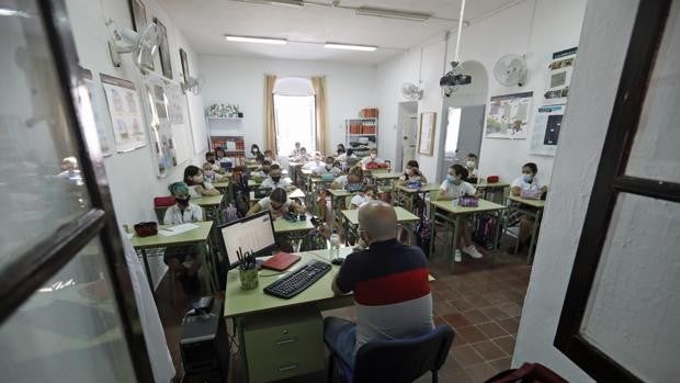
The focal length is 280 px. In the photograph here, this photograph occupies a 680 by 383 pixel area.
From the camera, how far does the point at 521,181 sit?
4246mm

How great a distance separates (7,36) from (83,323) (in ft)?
2.09

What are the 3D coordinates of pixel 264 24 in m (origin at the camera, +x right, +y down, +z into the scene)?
(-1.49, -3.30, 5.61)

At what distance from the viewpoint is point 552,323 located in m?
1.35

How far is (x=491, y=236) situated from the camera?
4.12 metres

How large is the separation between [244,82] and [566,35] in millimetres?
7807

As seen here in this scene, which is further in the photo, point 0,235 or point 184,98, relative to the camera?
point 184,98

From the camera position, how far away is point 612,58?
101 cm

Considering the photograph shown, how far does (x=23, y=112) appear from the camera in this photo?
58 cm

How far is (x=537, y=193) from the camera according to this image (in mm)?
3938

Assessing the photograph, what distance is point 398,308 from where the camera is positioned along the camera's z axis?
138 cm

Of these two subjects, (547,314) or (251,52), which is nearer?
(547,314)

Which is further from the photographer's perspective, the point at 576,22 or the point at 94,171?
the point at 576,22

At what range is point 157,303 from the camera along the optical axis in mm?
2982

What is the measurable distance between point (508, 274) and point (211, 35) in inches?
291

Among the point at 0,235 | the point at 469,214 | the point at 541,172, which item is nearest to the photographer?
the point at 0,235

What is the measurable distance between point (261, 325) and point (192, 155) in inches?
219

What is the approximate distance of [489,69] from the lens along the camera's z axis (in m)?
5.28

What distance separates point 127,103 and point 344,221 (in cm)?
283

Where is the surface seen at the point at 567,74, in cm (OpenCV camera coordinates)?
(319, -164, 397)

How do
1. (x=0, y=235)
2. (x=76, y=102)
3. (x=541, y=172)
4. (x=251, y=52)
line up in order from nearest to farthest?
1. (x=0, y=235)
2. (x=76, y=102)
3. (x=541, y=172)
4. (x=251, y=52)

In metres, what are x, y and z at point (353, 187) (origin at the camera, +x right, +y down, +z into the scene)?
(0.22, -0.07, 4.57)

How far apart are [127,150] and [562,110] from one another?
5.57 m
